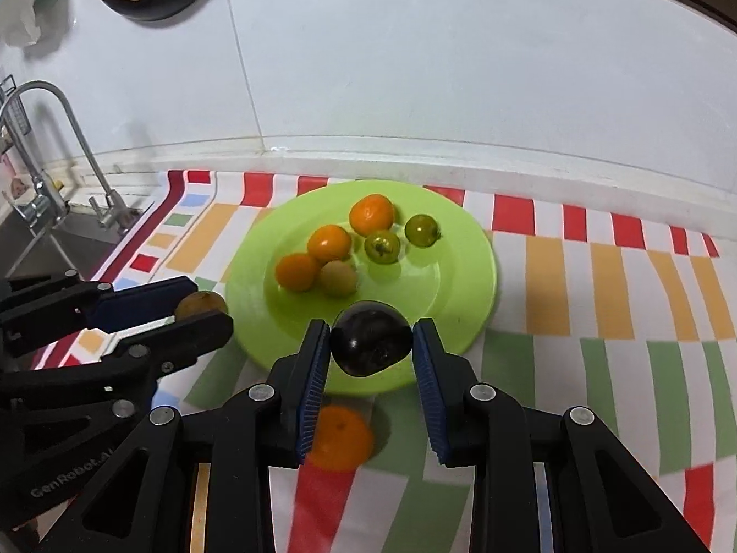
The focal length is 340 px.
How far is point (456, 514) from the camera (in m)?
0.143
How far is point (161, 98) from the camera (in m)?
0.348
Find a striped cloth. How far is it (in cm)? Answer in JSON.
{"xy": [614, 355], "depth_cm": 20.0}
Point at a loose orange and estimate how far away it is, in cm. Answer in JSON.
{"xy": [340, 437], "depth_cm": 16.1}
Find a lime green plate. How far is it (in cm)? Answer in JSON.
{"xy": [449, 267], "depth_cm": 27.0}
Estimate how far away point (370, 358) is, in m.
0.111
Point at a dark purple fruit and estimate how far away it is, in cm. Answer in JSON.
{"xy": [370, 346], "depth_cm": 11.0}
